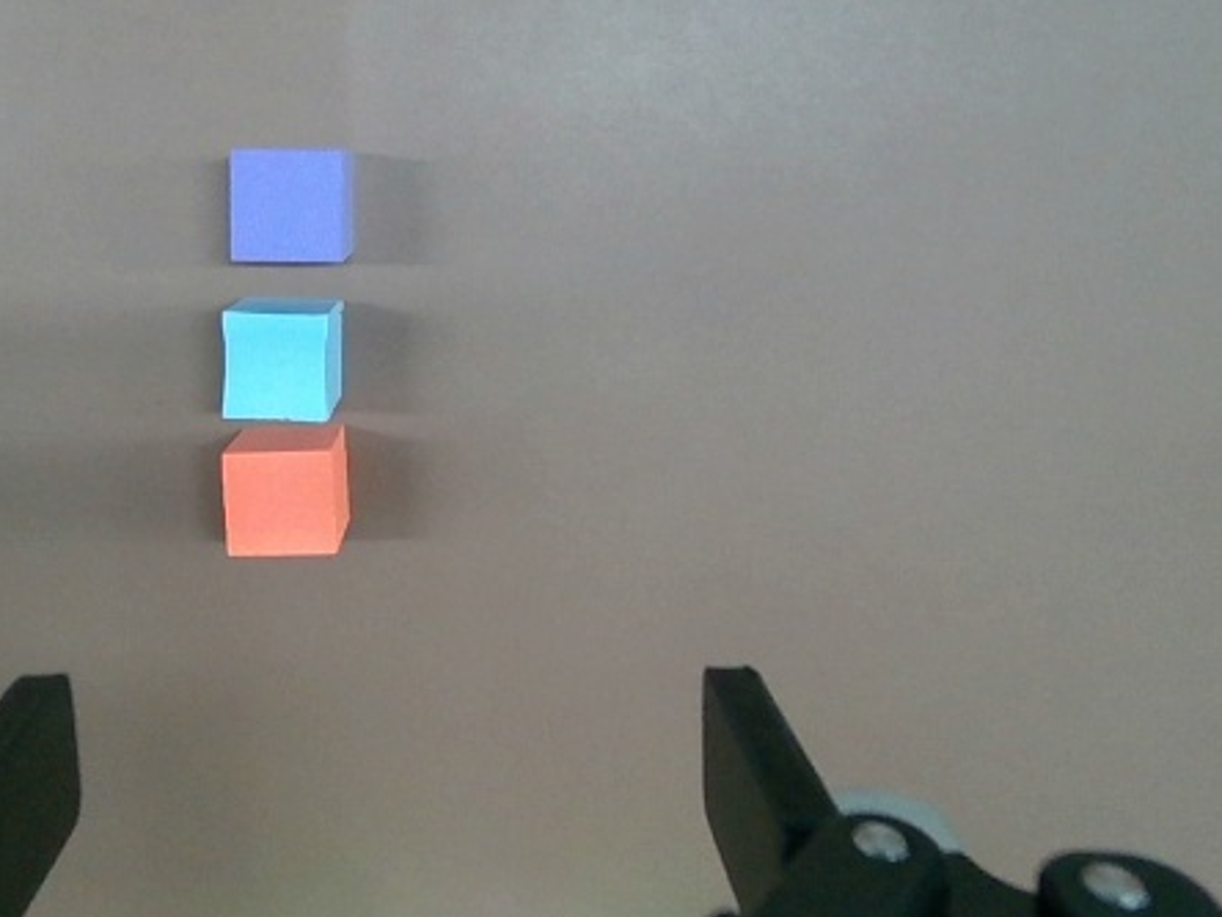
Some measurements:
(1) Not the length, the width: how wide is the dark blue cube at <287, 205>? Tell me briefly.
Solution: Something like 6.7 centimetres.
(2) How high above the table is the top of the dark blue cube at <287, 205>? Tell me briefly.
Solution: It reaches 6.2 centimetres.
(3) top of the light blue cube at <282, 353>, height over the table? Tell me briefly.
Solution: Its top is 6.2 centimetres up.
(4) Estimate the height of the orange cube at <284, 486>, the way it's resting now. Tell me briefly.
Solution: I'd say 6.0 centimetres.
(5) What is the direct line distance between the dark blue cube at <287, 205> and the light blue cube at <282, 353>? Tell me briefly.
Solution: Somewhere around 8.1 centimetres.
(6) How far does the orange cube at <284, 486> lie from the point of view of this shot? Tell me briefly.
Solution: I'd estimate 59.2 centimetres.
